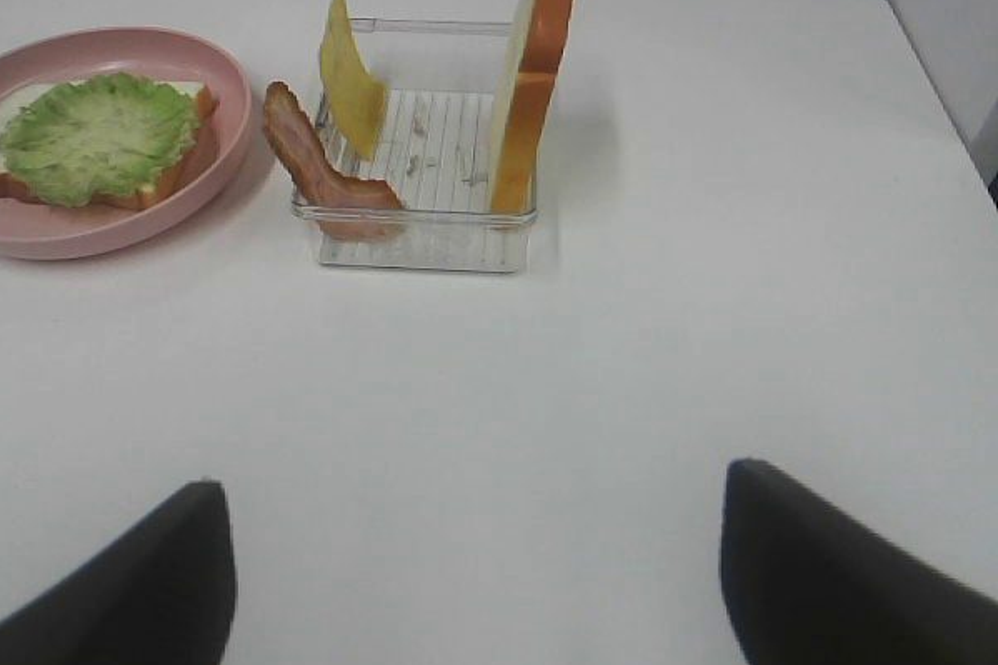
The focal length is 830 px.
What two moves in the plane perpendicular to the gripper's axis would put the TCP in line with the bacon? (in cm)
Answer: left by 8.3 / up by 0.1
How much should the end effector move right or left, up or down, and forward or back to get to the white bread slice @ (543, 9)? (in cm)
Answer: right by 4.6 / up by 6.4 / forward by 33.2
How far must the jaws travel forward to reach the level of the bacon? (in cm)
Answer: 34.2
